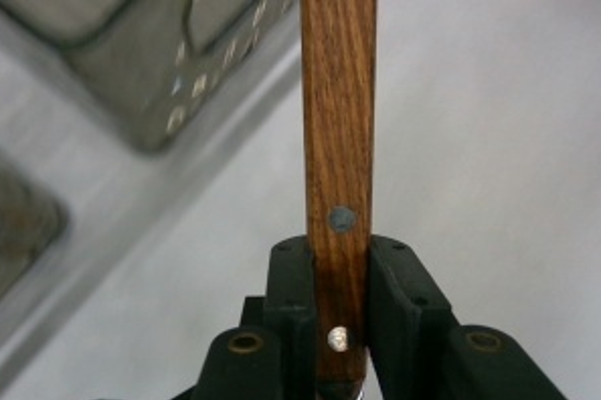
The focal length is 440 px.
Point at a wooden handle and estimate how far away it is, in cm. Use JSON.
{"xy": [338, 21], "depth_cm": 8.1}
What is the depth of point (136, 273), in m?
0.17
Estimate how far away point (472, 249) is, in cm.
18.1
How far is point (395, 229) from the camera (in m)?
0.18
